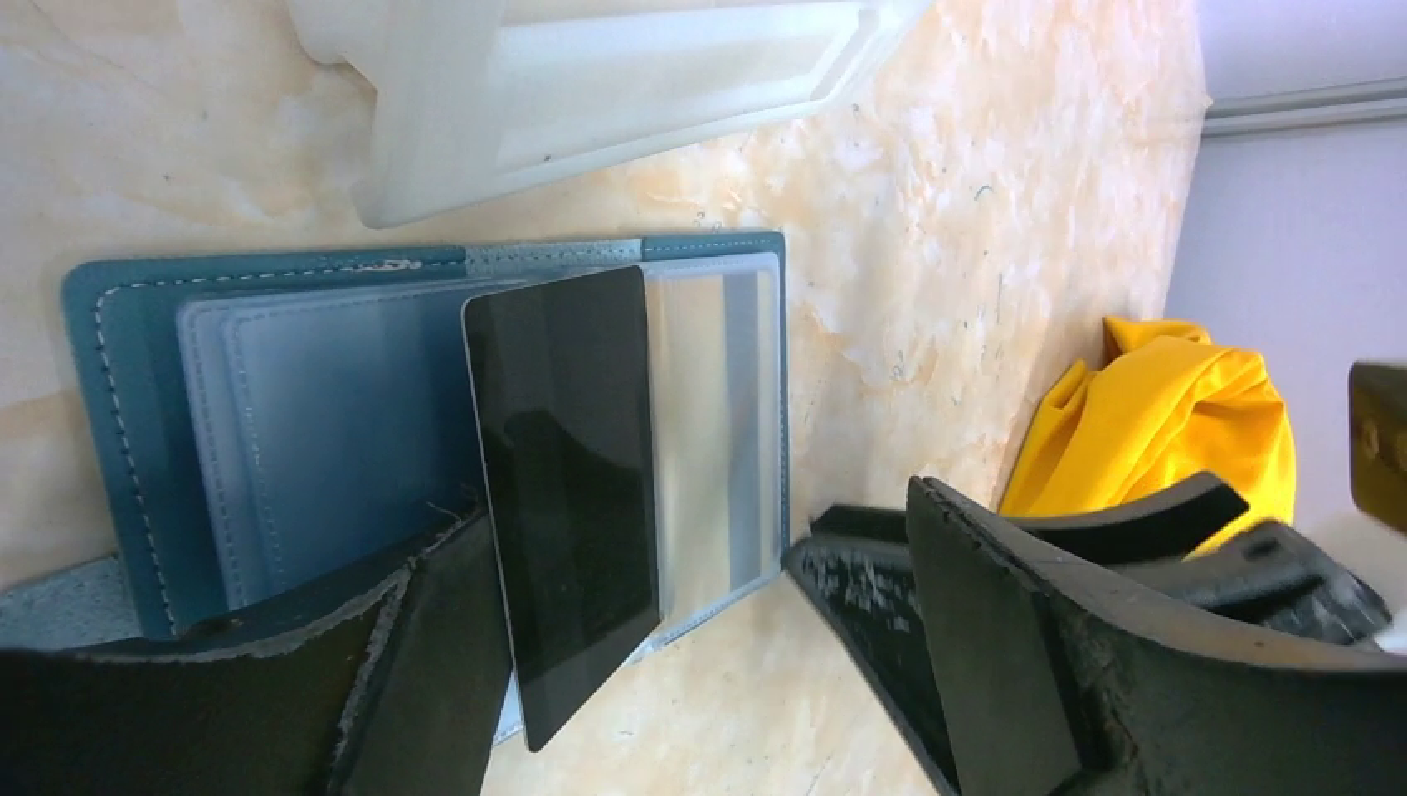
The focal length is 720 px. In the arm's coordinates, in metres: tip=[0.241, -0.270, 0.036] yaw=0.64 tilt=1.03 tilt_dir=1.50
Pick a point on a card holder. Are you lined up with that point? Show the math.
Card holder: pixel (116, 415)
Where the gripper would land, going straight down: (650, 474)
Error right in the picture ≈ -0.091 m
Error up in the picture ≈ 0.024 m
Picture right, in the arm's axes = (cos(yaw), sin(yaw)) = (cos(0.64), sin(0.64)) = (0.802, 0.597)
Picture up, in the arm's axes = (-sin(yaw), cos(yaw)) = (-0.597, 0.802)
Move = error right × picture right + error up × picture up = -0.091 × (0.802, 0.597) + 0.024 × (-0.597, 0.802) = (-0.087, -0.035) m
Goal = tip + move = (0.241, -0.270) + (-0.087, -0.035) = (0.154, -0.305) m
Distance to move = √((-0.087)² + (-0.035)²) = 0.094 m
Lined up (within 0.02 m)? 0.094 ≥ 0.02, so no
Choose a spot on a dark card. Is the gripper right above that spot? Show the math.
Dark card: pixel (564, 481)
Where the gripper would land, going straight down: (650, 474)
Error right in the picture ≈ -0.026 m
Error up in the picture ≈ 0.005 m
Picture right, in the arm's axes = (cos(yaw), sin(yaw)) = (cos(0.64), sin(0.64)) = (0.802, 0.597)
Picture up, in the arm's axes = (-sin(yaw), cos(yaw)) = (-0.597, 0.802)
Move = error right × picture right + error up × picture up = -0.026 × (0.802, 0.597) + 0.005 × (-0.597, 0.802) = (-0.024, -0.012) m
Goal = tip + move = (0.241, -0.270) + (-0.024, -0.012) = (0.217, -0.282) m
Distance to move = √((-0.024)² + (-0.012)²) = 0.027 m
Lined up (within 0.02 m)? 0.027 ≥ 0.02, so no
